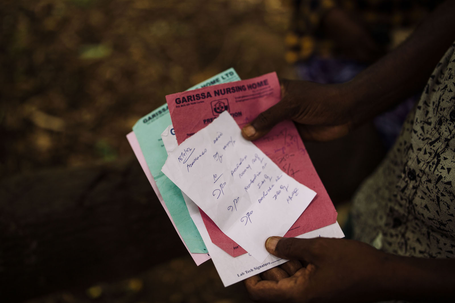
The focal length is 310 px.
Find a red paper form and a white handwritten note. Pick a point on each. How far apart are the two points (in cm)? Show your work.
Red paper form: at (271, 144), depth ≈ 42.2 cm
White handwritten note: at (237, 185), depth ≈ 38.5 cm
Difference across the image ≈ 7.1 cm
Depth difference = 42.2 − 38.5 = 3.7 cm
Straight-line distance = √(difference across the image² + depth difference²) = √(7.1² + 3.7²) = 8.0 cm
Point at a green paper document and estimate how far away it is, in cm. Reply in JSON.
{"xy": [159, 159], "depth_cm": 38.4}
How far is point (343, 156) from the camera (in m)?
0.594
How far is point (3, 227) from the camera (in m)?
0.453
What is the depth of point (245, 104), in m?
0.417
